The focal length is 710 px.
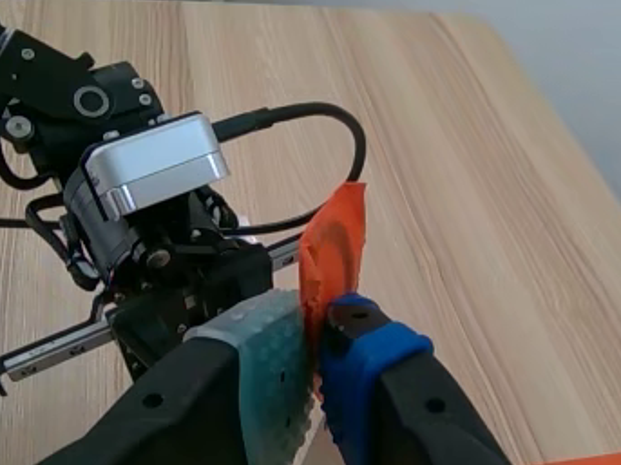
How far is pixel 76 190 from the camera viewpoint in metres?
0.321

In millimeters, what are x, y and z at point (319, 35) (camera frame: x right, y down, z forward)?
(13, -228, 855)

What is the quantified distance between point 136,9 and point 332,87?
0.821ft

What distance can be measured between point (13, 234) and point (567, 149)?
20.93 inches

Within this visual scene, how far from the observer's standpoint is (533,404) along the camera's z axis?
0.484 metres

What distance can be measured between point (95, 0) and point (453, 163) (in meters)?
0.456

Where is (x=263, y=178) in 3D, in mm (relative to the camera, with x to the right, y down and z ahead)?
(-40, -47, 648)

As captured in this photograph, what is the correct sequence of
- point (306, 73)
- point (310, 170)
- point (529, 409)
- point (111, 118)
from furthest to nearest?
point (306, 73) > point (310, 170) > point (529, 409) > point (111, 118)

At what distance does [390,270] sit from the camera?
575 mm

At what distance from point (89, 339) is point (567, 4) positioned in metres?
0.892

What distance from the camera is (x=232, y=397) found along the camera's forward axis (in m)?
0.101

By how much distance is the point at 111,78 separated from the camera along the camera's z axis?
343mm

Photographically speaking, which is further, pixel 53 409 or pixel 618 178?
pixel 618 178

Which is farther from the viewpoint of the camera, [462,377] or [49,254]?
[49,254]

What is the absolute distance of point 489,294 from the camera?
0.564 meters

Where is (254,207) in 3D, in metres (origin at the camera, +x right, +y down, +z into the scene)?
(-0.046, -0.020, 0.619)

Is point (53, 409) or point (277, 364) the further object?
point (53, 409)

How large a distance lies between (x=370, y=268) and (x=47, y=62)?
12.15 inches

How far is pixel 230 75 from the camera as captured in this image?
30.32 inches

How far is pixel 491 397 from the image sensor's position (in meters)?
0.487

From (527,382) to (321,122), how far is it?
0.345 metres

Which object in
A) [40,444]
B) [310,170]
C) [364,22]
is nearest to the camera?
[40,444]

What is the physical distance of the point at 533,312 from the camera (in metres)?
0.554
